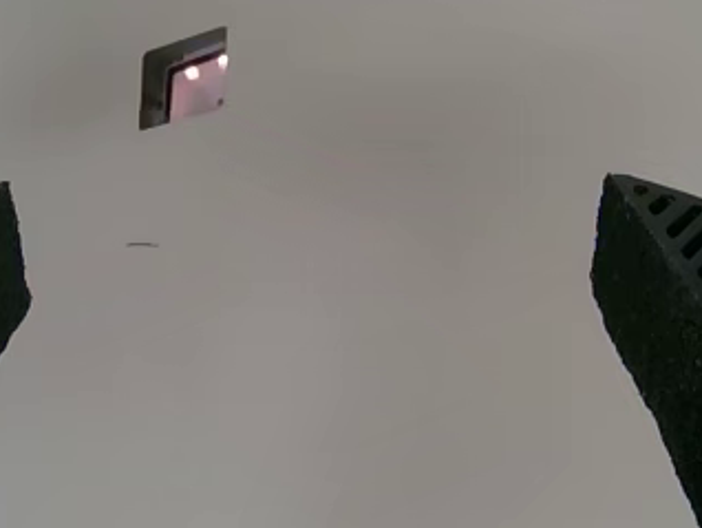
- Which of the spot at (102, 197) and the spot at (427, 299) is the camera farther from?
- The spot at (102, 197)
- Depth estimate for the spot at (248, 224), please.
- 45.1 cm
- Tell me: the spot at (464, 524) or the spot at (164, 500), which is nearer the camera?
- The spot at (464, 524)
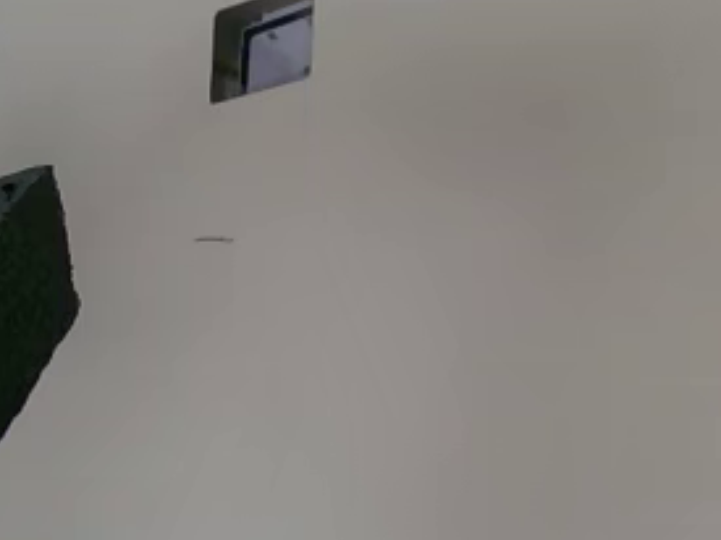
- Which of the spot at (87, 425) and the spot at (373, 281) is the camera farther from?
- The spot at (87, 425)
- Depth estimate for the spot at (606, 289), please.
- 37.8 cm
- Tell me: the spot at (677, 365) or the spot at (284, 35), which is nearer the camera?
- The spot at (677, 365)
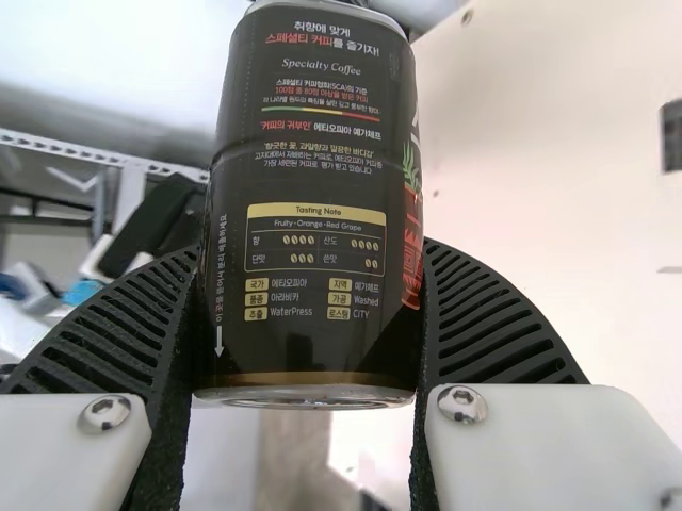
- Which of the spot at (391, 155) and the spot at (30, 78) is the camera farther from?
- The spot at (30, 78)
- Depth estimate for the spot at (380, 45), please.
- 10.5 cm
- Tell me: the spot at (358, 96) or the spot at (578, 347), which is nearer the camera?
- The spot at (358, 96)
